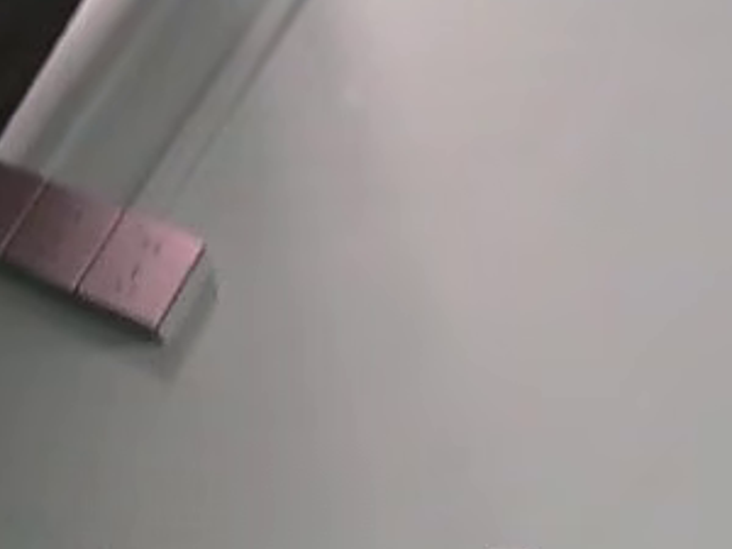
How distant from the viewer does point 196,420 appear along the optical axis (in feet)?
2.62

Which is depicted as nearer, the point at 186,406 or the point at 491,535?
the point at 491,535

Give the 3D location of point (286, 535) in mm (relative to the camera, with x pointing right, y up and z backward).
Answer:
(-63, -202, -753)

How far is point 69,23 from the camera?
987mm

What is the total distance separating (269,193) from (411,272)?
0.506 ft

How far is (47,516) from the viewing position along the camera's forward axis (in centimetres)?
77.8

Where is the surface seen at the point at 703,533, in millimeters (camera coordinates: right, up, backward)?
(235, -182, -724)

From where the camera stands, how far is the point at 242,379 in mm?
810

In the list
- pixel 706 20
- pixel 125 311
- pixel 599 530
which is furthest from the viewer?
pixel 706 20

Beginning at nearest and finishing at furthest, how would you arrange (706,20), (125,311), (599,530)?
(599,530), (125,311), (706,20)

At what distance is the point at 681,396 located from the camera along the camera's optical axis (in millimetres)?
765

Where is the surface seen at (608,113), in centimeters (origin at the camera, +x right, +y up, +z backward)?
(20.9, 14.2, -87.2)

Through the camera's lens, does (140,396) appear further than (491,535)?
Yes

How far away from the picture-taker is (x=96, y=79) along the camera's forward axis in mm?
968

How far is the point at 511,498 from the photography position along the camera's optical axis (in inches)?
29.38

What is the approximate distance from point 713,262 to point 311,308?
0.32 meters

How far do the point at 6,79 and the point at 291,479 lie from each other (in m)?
0.49

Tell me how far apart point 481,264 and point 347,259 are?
0.372 ft

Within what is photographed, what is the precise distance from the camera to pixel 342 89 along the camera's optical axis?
0.92 metres

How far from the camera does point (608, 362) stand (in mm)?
781

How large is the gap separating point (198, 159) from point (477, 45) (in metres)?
0.28

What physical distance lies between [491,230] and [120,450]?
1.198 feet

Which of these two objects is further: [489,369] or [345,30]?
[345,30]
